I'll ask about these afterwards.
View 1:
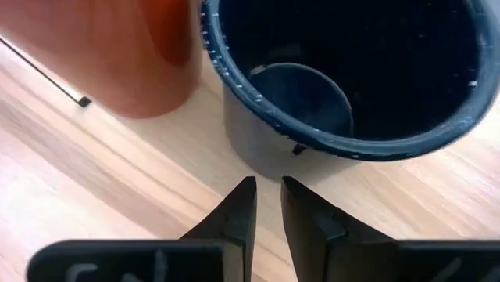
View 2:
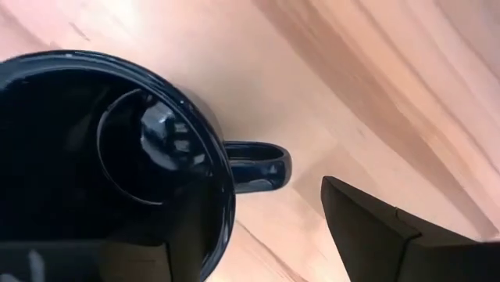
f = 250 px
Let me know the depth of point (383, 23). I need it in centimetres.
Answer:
The depth is 16.8cm.
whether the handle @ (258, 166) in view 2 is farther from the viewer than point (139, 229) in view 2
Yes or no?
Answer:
Yes
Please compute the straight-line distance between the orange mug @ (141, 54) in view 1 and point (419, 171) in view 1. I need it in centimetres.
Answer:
18.0cm
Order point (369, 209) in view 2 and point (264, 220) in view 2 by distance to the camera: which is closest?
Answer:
The closer one is point (369, 209) in view 2.
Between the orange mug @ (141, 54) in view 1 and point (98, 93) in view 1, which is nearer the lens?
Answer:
The orange mug @ (141, 54) in view 1, it seems.
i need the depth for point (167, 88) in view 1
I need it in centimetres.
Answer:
That's 14.3cm.
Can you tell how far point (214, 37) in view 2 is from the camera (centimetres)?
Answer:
The camera is 16.3cm from point (214, 37) in view 2.
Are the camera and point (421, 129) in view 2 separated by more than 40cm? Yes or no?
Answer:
No
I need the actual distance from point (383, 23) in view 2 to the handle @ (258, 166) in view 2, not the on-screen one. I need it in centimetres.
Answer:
I get 13.6cm.
